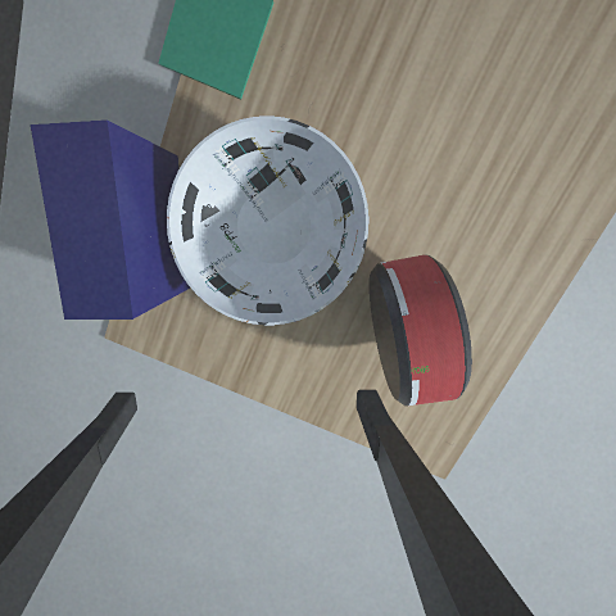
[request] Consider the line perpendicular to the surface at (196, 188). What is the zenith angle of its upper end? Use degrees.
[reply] 62 deg.
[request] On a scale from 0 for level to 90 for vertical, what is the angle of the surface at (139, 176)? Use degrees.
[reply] 90 deg.
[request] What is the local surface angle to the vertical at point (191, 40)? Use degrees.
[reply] 90 deg.
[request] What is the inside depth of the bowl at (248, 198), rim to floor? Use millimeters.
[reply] 47 mm.
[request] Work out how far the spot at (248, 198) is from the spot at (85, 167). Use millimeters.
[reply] 104 mm.
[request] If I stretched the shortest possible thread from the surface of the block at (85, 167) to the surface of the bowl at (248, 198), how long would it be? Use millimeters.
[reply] 8 mm.
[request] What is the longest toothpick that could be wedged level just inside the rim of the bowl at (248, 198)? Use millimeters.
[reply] 110 mm.
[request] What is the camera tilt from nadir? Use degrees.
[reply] 13 deg.
